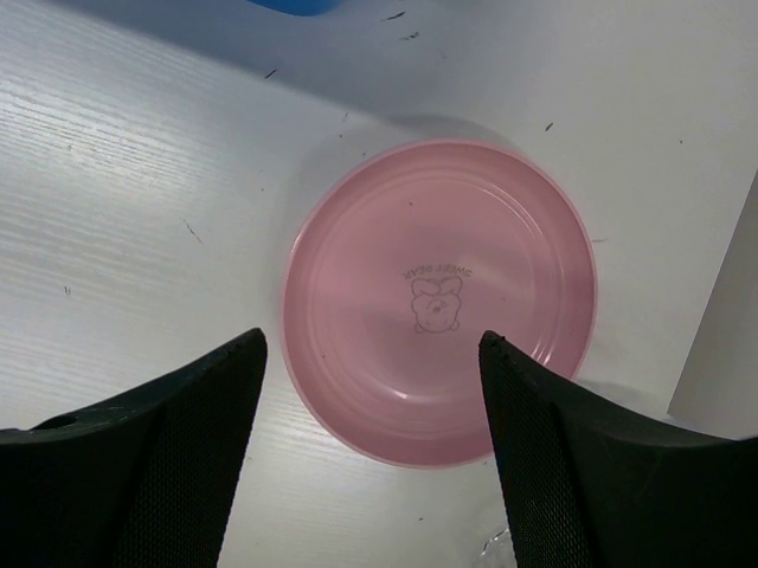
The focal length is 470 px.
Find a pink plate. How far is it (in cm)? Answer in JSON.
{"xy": [445, 241], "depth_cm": 29.0}
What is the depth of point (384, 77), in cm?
26.8
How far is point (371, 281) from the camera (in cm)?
28.3
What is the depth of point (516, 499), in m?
0.11
